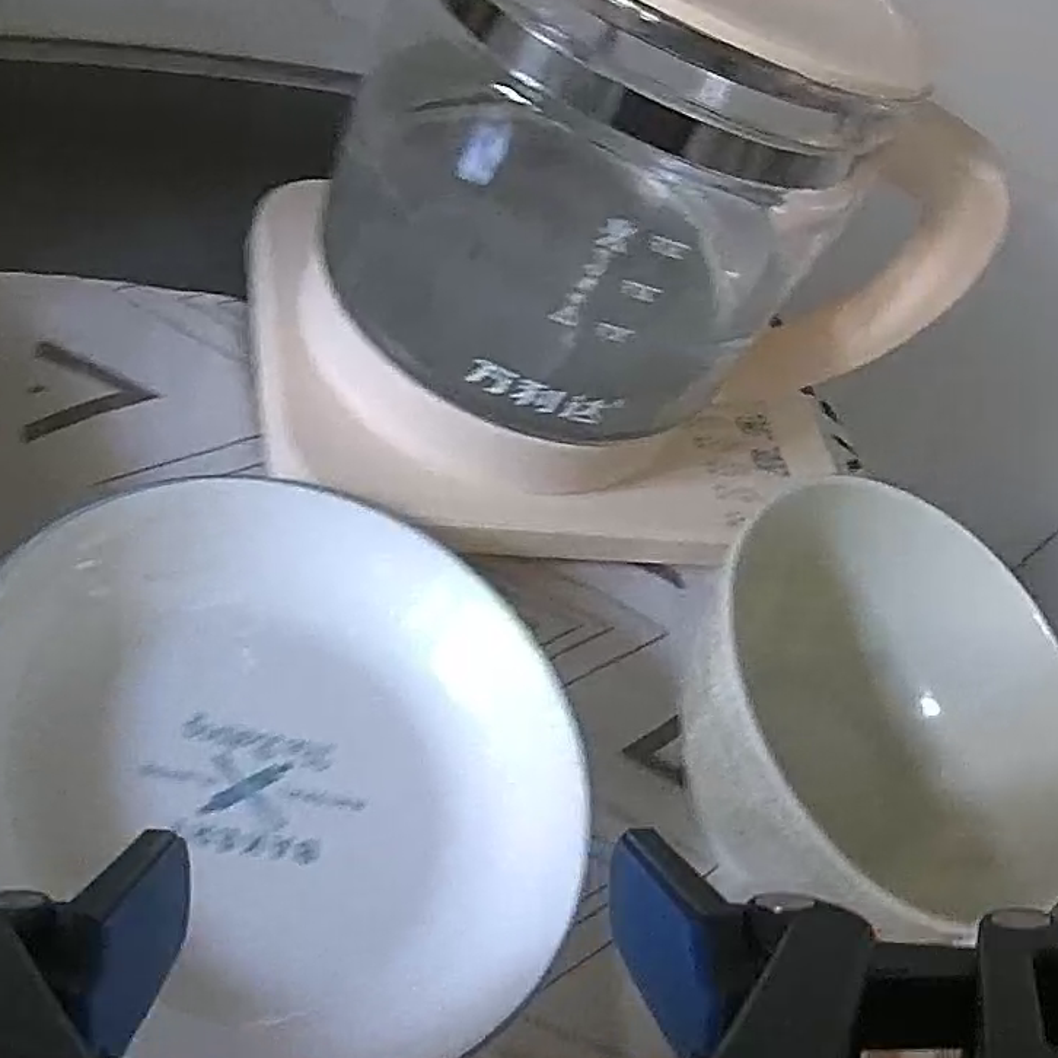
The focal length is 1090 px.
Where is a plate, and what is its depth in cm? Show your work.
Pixel: (257, 668)
Opposite edges: (31, 540), (494, 1027)
Size in the image = sqrt((494 - 31)^2 + (1027 - 540)^2) = 672 px
Real size: about 17.3 cm
Distance from the camera = focal length * real size / size in the image = 1090 * 17.3 / 672 = 28.1 cm
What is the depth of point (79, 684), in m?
0.284
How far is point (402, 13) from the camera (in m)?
0.274
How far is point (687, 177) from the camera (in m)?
0.247
